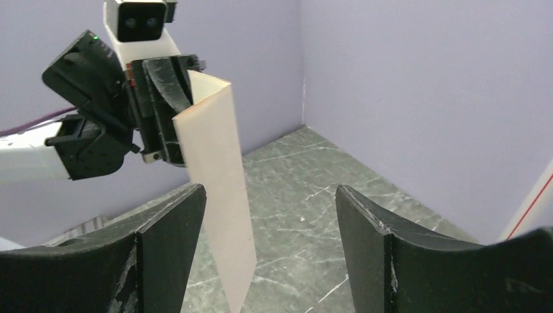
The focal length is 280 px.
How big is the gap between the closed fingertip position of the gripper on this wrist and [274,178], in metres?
0.695

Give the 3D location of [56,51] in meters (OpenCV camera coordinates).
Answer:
(-0.447, -0.206, 0.555)

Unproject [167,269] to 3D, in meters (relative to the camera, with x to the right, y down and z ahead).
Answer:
(-0.041, 0.041, 0.101)

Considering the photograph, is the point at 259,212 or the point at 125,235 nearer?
the point at 125,235

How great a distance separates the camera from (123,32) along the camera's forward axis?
0.778ft

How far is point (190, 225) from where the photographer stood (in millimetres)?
126

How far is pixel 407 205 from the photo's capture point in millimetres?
727

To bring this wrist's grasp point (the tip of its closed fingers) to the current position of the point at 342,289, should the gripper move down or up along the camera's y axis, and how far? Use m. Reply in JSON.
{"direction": "down", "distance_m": 0.256}

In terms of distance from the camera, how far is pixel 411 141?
0.686 meters

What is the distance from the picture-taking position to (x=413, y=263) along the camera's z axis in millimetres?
64

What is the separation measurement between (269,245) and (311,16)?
2.077ft

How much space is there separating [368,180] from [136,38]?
27.32 inches

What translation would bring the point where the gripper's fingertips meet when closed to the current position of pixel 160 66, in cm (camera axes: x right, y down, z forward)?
(-10.0, -9.6, 9.8)

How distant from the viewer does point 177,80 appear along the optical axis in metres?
0.252

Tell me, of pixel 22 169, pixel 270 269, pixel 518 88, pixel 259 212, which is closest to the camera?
pixel 22 169

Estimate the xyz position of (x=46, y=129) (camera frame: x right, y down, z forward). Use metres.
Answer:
(-0.271, -0.030, 0.322)

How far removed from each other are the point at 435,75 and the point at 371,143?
274mm

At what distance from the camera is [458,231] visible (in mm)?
659

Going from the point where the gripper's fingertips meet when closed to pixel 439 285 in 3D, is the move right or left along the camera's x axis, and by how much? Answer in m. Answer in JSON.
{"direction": "right", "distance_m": 0.037}

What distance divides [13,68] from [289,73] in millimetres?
668

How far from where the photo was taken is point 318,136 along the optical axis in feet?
3.239

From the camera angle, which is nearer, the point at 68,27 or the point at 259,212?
the point at 68,27

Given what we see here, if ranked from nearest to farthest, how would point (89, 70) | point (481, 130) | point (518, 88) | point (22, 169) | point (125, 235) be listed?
point (125, 235) → point (89, 70) → point (22, 169) → point (518, 88) → point (481, 130)

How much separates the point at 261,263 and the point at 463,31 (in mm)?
607

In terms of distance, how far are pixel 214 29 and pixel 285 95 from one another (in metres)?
0.330

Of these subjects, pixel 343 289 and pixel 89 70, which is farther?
pixel 343 289

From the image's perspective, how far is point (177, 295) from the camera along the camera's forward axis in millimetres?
110
